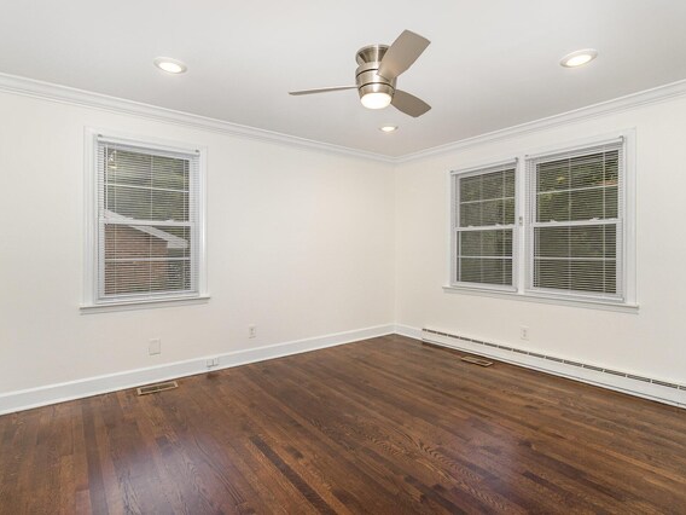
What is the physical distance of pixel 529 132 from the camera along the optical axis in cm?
406

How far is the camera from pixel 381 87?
7.15 ft

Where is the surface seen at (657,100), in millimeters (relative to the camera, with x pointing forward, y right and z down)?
(3187, 2611, -1297)

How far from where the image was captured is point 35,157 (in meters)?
3.11

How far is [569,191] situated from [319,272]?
2865mm

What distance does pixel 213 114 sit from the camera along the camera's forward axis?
3.76 meters

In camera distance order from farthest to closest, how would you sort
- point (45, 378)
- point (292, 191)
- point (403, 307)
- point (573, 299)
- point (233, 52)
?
1. point (403, 307)
2. point (292, 191)
3. point (573, 299)
4. point (45, 378)
5. point (233, 52)

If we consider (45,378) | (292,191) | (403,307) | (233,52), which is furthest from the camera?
(403,307)

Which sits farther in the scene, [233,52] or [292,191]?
[292,191]

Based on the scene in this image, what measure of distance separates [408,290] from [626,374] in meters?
2.66

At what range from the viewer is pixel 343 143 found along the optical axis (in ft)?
15.6

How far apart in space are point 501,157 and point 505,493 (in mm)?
3425

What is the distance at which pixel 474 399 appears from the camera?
3.23 meters

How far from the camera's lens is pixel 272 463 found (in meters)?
2.30

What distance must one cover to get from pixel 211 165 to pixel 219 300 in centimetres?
140

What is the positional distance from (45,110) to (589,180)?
481cm

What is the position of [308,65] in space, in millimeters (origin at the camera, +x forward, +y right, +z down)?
(2726, -243, -1351)

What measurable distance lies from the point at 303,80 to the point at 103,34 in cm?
130

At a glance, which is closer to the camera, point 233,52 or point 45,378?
point 233,52

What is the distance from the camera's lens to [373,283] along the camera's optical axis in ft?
17.7

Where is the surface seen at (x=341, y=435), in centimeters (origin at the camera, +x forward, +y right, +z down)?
(263, -1, 122)

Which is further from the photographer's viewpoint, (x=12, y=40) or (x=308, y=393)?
(x=308, y=393)

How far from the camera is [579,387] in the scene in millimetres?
3506
